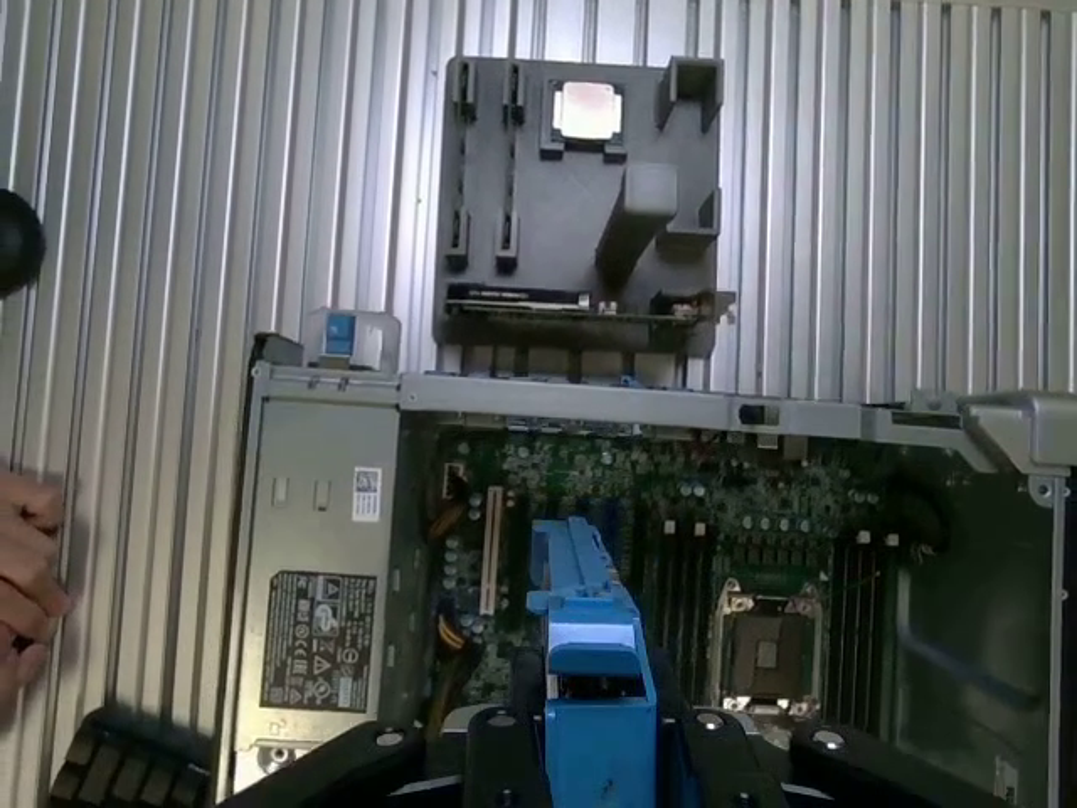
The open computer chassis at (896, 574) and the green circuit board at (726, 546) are 13 centimetres apart.
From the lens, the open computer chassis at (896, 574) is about 47 centimetres away.
